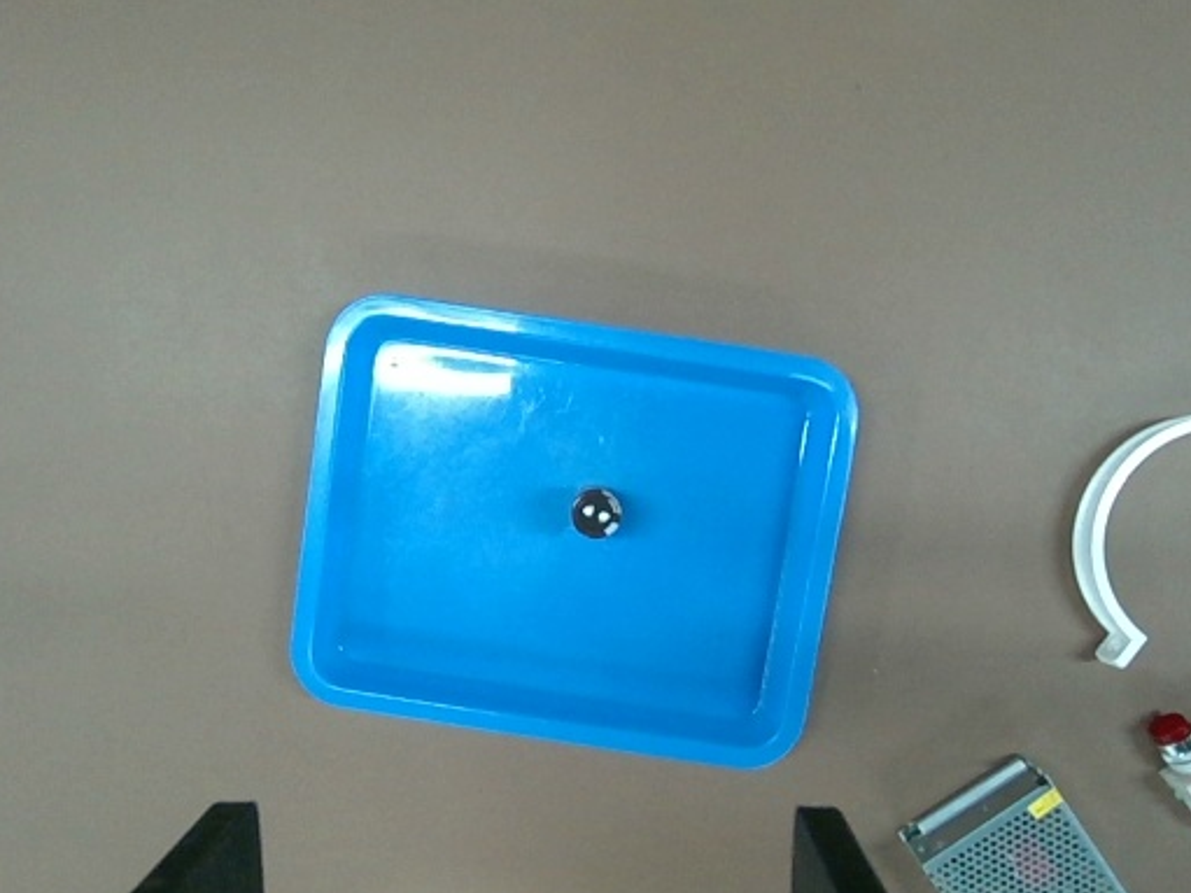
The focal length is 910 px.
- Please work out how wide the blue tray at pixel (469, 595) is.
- Around 33.6 centimetres
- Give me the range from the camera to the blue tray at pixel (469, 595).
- Around 60.5 centimetres
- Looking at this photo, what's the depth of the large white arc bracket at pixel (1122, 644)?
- Around 58.2 centimetres
